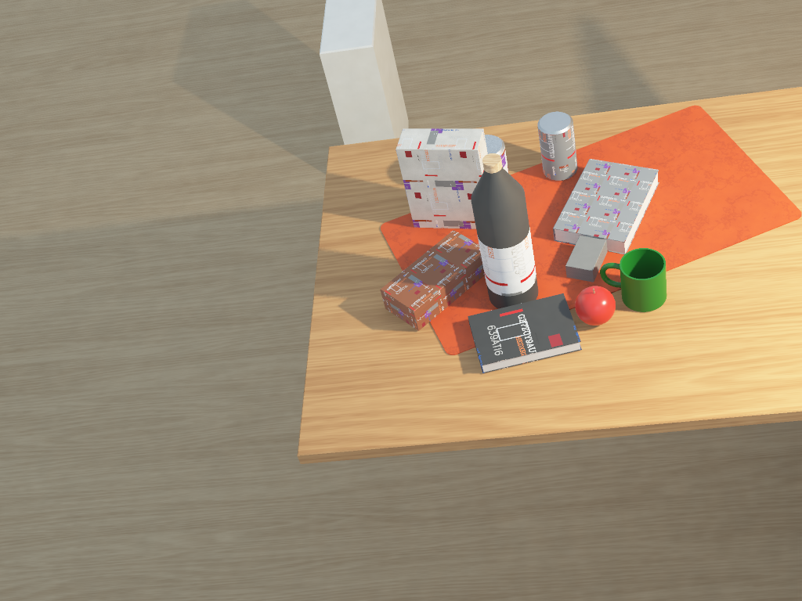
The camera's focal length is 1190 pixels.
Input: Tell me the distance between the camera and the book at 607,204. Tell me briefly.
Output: Roughly 2.17 m from the viewpoint.
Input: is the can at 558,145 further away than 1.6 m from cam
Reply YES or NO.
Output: YES.
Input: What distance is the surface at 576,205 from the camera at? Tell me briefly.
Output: I'd say 2.18 m.
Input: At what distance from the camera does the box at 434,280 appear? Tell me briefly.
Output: 2.09 m.
